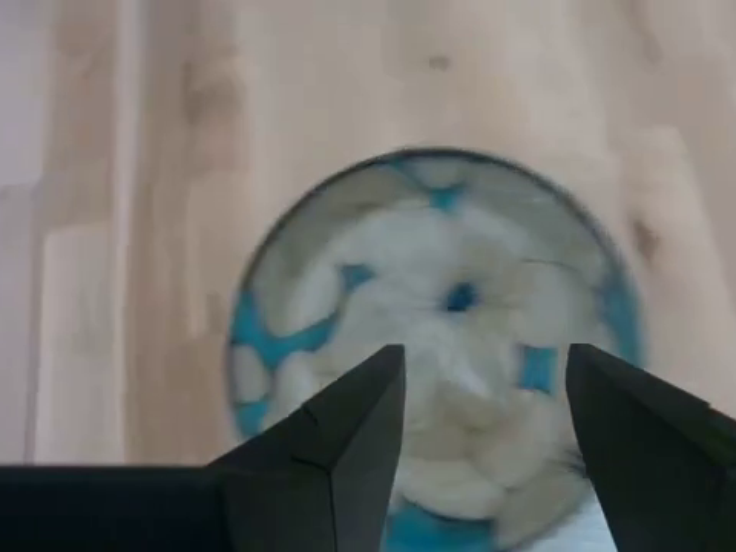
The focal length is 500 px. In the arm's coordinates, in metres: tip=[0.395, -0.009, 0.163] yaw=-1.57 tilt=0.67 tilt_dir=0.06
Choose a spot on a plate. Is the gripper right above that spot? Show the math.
Plate: pixel (436, 307)
Where the gripper would land: (473, 405)
Error right in the image ~ -0.019 m
Error up in the image ~ 0.051 m
Image right, in the arm's axes = (cos(yaw), sin(yaw)) = (cos(-1.57), sin(-1.57)) = (0.001, -1.000)
Image up, in the arm's axes = (-sin(yaw), cos(yaw)) = (1.000, 0.001)
Move = error right * image right + error up * image up = -0.019 * (0.001, -1.000) + 0.051 * (1.000, 0.001) = (0.051, 0.019) m
Goal = tip + move = (0.395, -0.009) + (0.051, 0.019) = (0.446, 0.010) m
Length of the move = sqrt(0.051**2 + 0.019**2) = 0.054 m
Lined up (within 0.02 m)? 0.054 >= 0.02, so no
